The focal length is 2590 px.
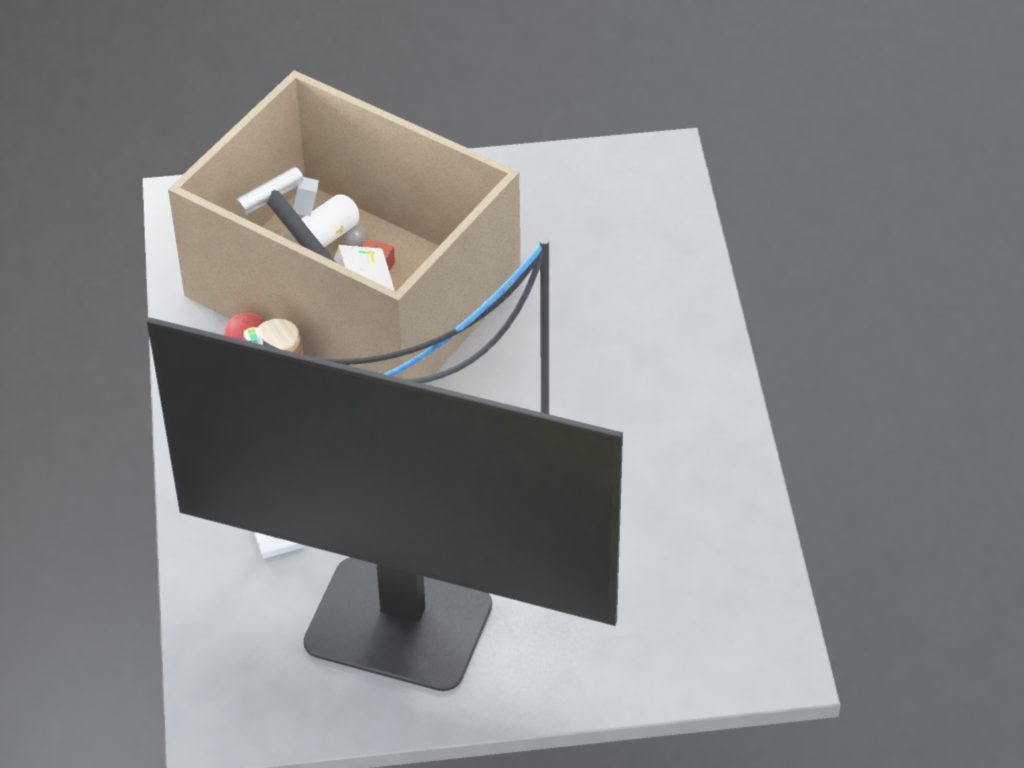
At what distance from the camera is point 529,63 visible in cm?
537.6

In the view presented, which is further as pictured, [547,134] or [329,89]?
[547,134]

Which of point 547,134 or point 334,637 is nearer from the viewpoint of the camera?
point 334,637

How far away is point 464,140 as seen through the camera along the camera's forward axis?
5224 mm

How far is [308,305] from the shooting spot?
3.666 metres

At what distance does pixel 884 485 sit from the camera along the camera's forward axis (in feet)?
15.148

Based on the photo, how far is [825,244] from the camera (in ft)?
16.462

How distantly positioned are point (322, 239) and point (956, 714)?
136.2cm

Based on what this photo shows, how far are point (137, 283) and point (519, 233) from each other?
1391 mm

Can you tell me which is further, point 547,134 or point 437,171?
point 547,134

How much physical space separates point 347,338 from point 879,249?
165.2 centimetres

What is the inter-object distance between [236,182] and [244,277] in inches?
6.89

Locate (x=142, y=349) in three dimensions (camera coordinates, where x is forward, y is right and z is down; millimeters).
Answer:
(4856, -692, -65)

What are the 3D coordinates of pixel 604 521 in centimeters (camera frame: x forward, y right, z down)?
(312.5, 11.1, 16.6)

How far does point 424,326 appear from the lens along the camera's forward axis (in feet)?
11.932

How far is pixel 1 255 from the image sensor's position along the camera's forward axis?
502.4 cm

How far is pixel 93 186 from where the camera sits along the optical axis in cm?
514.8
